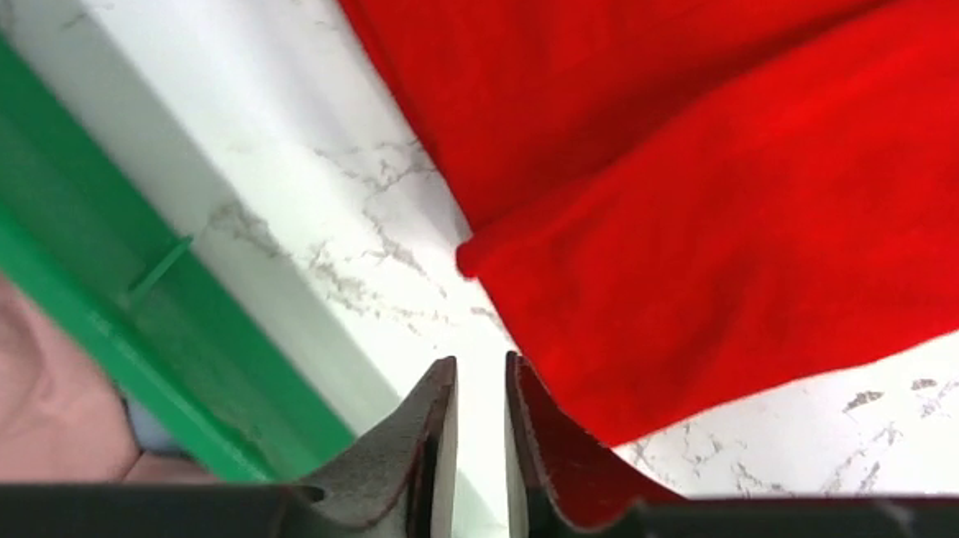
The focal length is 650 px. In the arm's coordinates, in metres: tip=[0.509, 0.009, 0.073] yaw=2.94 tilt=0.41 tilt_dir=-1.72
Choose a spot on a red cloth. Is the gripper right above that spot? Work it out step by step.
Red cloth: at (703, 112)
Spot straight below the gripper: (483, 270)
Gap right in the image ≈ 0.060 m
Gap up in the image ≈ 0.047 m
Image right, in the arm's axes = (cos(yaw), sin(yaw)) = (cos(2.94), sin(2.94)) = (-0.980, 0.200)
Image up, in the arm's axes = (-sin(yaw), cos(yaw)) = (-0.200, -0.980)
Move = gap right × image right + gap up × image up = 0.060 × (-0.980, 0.200) + 0.047 × (-0.200, -0.980) = (-0.068, -0.034) m
New position = tip + move = (0.509, 0.009) + (-0.068, -0.034) = (0.441, -0.025) m
Distance to move = √((-0.068)² + (-0.034)²) = 0.076 m
Lined up (within 0.02 m)? 0.076 ≥ 0.02, so no
